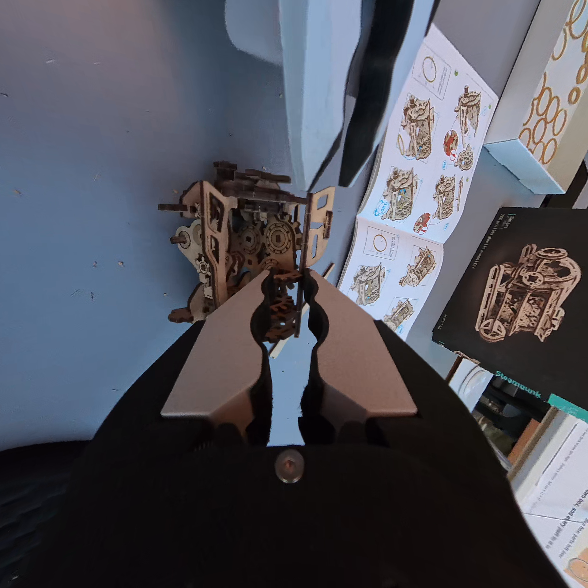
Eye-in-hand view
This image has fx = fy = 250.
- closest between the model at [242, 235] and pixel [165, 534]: pixel [165, 534]
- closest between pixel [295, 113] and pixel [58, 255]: pixel [295, 113]
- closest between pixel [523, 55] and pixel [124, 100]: pixel [124, 100]
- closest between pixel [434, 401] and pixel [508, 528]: pixel [508, 528]
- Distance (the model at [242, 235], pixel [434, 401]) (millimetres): 121
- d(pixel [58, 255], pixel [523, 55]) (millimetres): 431
